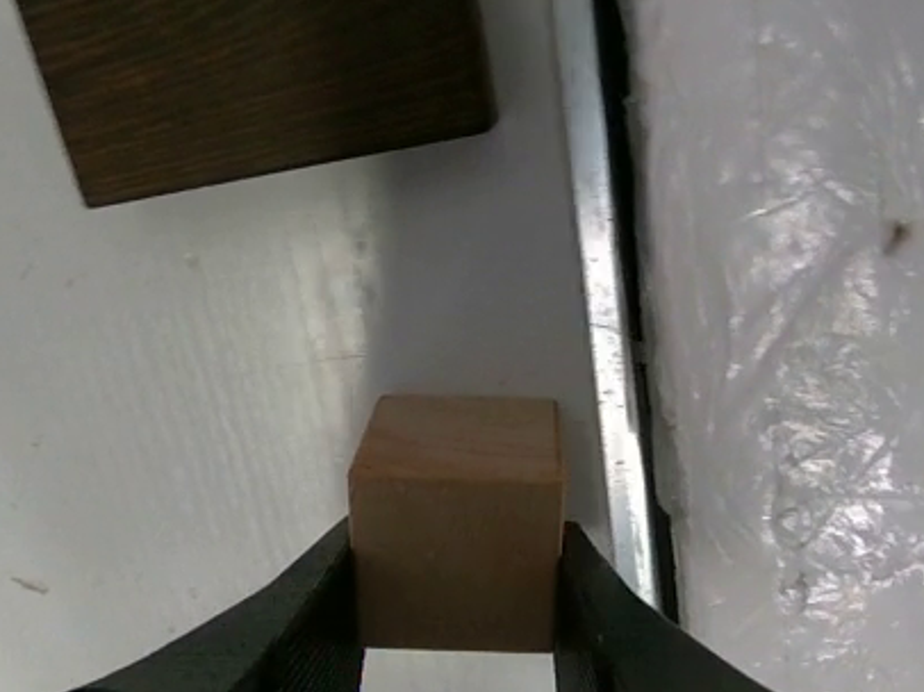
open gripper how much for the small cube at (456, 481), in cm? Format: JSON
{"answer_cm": 2.9}

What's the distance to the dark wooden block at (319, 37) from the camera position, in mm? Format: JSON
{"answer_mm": 115}

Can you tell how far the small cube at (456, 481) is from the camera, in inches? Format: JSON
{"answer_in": 4.8}

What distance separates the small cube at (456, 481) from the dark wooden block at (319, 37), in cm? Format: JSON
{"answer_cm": 6.1}

